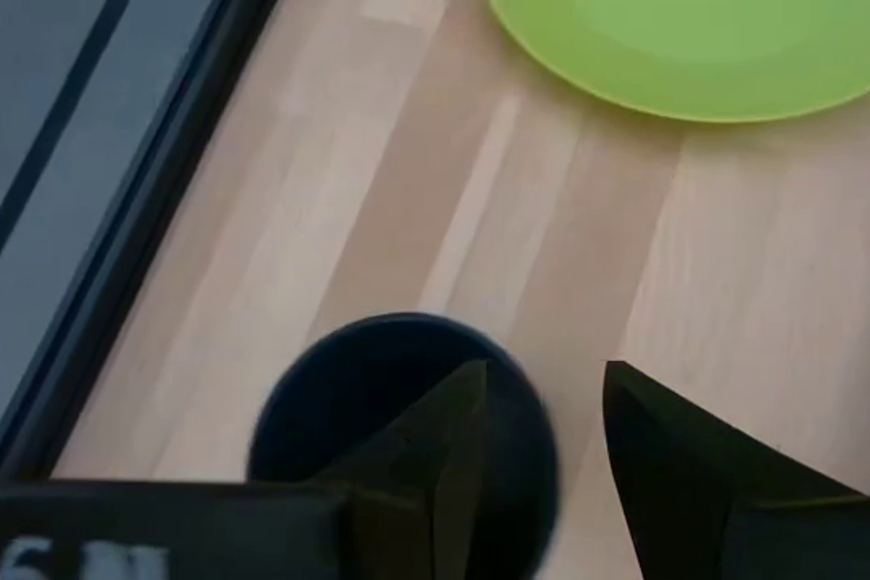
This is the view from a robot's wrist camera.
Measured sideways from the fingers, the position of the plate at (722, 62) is 0.104 meters to the right.
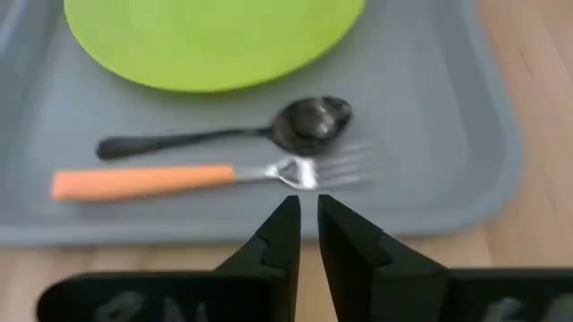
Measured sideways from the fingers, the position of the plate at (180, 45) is 0.094 meters to the left.
